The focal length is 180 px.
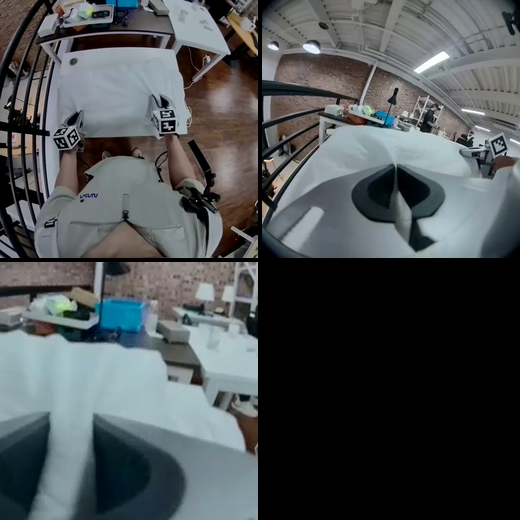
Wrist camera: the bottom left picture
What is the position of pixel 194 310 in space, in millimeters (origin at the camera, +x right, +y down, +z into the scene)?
(853, -923, 2088)

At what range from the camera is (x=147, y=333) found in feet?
3.447

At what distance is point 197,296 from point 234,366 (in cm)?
147.2

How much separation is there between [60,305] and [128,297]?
7.028 feet

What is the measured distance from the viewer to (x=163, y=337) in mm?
991

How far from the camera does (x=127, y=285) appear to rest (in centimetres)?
247.5

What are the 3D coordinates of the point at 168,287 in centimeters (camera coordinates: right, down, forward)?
(67.9, -149.5, 243.7)

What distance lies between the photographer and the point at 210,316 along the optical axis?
2010mm

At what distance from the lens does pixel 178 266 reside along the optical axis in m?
2.258

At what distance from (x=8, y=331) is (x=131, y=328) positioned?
28.89 inches

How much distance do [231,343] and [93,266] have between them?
2453 millimetres

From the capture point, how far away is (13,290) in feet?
3.191

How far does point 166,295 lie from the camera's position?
250.0 cm

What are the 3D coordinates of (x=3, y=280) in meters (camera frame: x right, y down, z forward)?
(-2.631, -2.250, 2.580)

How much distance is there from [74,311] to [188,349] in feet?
1.945

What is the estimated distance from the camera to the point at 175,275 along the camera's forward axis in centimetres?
233.5

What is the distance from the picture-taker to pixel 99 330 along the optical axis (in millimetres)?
814
